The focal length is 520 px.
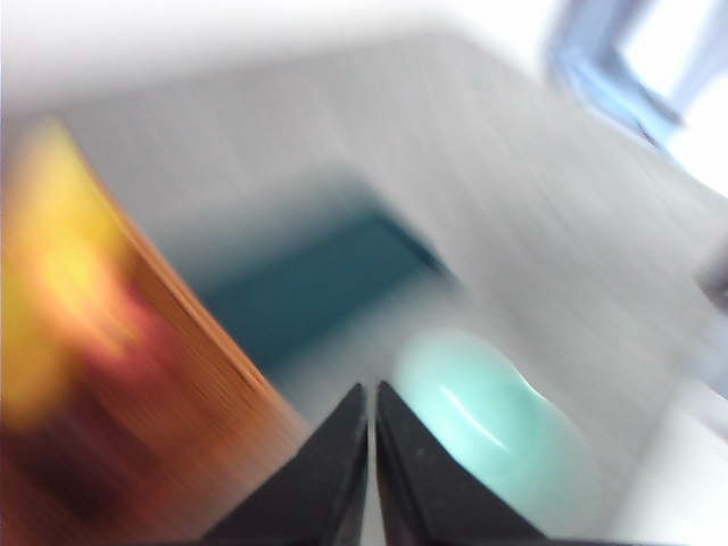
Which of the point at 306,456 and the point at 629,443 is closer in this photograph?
the point at 306,456

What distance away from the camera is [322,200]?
622 mm

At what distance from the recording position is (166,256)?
508 millimetres

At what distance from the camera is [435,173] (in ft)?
2.362

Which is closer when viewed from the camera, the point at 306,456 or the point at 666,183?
the point at 306,456

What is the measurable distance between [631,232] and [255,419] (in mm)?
607

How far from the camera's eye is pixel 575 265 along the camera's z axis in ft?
2.160

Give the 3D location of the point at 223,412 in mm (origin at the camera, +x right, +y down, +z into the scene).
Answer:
(-113, 105, 392)

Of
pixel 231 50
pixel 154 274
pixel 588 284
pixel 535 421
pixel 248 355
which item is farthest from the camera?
pixel 231 50

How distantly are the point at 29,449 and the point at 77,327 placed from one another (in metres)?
0.084

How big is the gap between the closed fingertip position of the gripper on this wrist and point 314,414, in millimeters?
327

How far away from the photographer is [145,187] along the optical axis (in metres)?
0.563

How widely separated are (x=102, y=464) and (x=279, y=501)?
328 mm

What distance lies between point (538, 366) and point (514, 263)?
15.0cm

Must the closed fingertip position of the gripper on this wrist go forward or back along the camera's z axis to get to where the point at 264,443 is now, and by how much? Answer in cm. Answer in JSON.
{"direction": "forward", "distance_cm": 22.3}

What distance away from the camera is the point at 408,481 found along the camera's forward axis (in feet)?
0.261

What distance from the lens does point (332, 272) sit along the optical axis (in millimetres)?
544

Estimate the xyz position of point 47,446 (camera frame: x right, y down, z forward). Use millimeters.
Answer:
(-209, 111, 333)

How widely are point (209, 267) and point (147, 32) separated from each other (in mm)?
438

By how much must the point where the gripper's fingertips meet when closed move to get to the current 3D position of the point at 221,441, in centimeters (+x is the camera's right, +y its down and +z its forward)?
(-11.5, 9.7, 26.8)

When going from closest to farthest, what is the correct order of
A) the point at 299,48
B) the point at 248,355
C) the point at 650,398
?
the point at 248,355, the point at 650,398, the point at 299,48

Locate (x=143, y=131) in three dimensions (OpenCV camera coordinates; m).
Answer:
(-0.272, -0.170, 0.619)

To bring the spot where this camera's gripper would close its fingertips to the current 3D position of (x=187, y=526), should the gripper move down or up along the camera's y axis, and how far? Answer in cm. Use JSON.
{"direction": "down", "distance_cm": 12.7}

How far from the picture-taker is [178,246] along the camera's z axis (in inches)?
20.43

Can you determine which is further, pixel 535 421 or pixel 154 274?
pixel 535 421

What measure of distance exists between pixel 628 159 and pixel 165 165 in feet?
2.437

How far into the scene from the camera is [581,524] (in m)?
0.423
